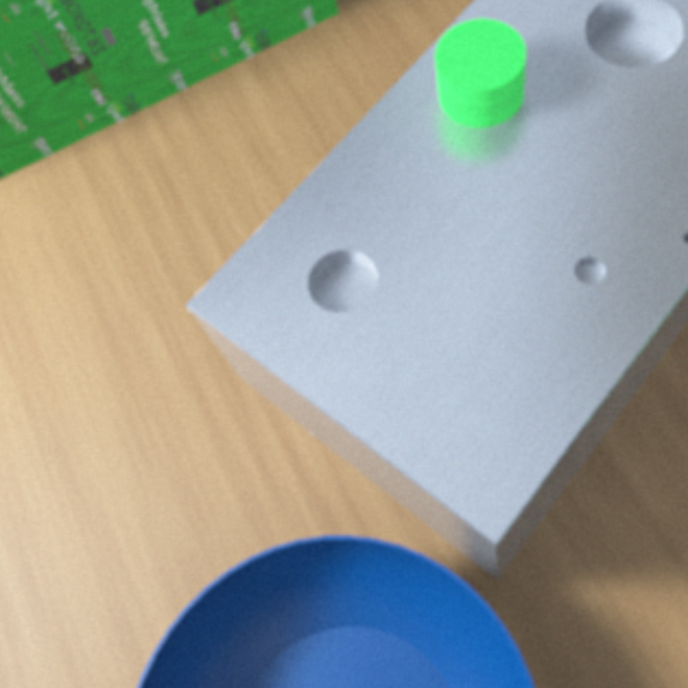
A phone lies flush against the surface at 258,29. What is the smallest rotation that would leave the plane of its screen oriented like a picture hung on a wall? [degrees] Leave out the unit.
0

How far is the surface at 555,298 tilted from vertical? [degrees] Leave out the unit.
90

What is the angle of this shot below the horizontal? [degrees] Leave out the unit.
65

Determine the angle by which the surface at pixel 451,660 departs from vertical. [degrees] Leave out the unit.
52

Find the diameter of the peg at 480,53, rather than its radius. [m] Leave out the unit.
0.028

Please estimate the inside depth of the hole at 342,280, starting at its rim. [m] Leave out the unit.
0.008

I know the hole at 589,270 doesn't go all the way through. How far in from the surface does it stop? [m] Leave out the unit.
0.005

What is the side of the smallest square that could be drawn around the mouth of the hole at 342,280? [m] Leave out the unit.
0.022

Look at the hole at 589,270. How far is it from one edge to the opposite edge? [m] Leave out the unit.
0.009

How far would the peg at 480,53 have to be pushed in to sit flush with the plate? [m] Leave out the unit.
0.019

